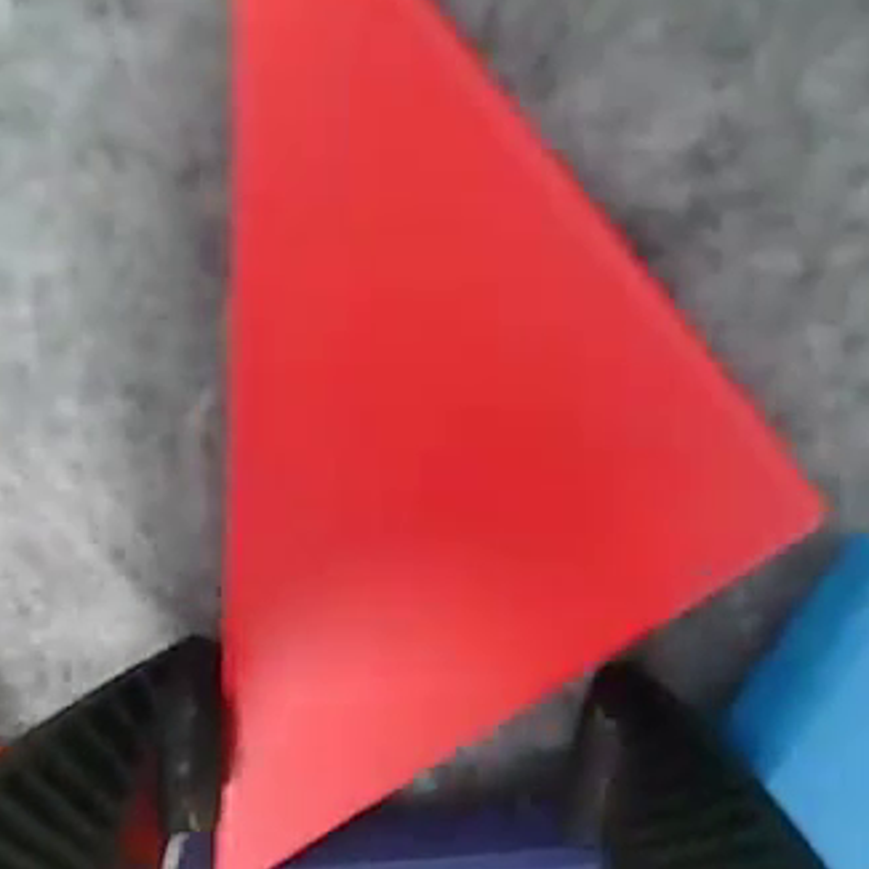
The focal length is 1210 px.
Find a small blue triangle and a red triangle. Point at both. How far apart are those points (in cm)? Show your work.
Small blue triangle: at (833, 718), depth ≈ 10.9 cm
Red triangle: at (502, 465), depth ≈ 9.7 cm
Offset in the image plane ≈ 3.9 cm
Depth offset = 10.9 − 9.7 = 1.2 cm
Distance = √(offset in the image plane² + depth offset²) = √(3.9² + 1.2²) = 4.1 cm
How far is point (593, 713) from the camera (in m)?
0.11
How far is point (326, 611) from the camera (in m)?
0.11
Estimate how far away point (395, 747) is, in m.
0.11
